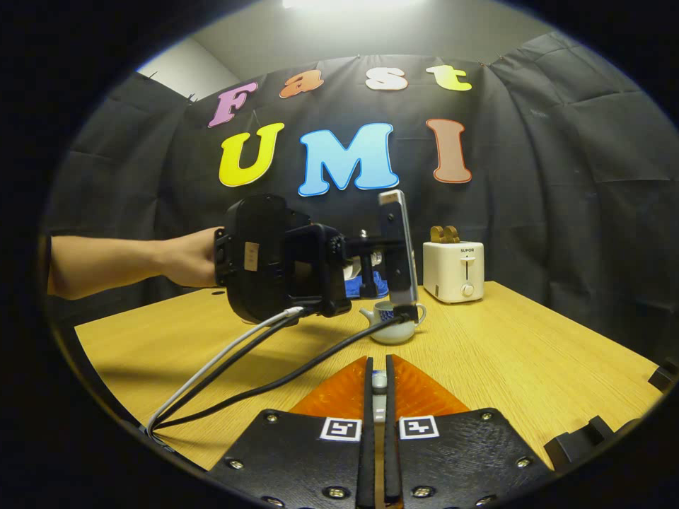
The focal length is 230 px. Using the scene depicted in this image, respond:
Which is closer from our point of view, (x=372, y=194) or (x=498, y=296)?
(x=498, y=296)

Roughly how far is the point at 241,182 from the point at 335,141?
0.396 m

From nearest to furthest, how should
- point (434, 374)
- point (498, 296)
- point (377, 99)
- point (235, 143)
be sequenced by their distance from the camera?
point (434, 374) → point (498, 296) → point (377, 99) → point (235, 143)

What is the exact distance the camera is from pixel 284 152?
2.523 feet

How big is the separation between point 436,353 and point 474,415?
26.9 cm

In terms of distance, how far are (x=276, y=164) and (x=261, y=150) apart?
0.103 m

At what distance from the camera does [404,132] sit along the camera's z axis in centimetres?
69.4

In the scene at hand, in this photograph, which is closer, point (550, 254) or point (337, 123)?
point (550, 254)

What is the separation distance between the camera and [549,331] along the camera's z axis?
24.2 centimetres

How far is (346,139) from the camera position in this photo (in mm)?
732

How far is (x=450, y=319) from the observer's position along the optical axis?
0.399 m

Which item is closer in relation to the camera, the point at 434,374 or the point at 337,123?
the point at 434,374

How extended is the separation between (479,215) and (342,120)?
65.4cm

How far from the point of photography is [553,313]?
301 mm

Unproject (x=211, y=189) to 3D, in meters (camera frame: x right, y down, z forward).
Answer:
(-0.554, -0.306, 0.812)

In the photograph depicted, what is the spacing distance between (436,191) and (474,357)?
0.618 metres

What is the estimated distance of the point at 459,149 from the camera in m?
0.663

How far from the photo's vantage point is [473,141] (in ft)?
2.132

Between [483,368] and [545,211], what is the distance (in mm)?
692

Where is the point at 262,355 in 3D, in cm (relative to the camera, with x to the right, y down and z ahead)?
(-13.3, 18.4, 32.5)

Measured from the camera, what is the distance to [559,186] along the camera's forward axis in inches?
17.83

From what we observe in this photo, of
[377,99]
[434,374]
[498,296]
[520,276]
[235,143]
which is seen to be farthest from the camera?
[235,143]

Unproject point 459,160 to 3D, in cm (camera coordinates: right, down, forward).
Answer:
(41.6, -39.5, 66.7)
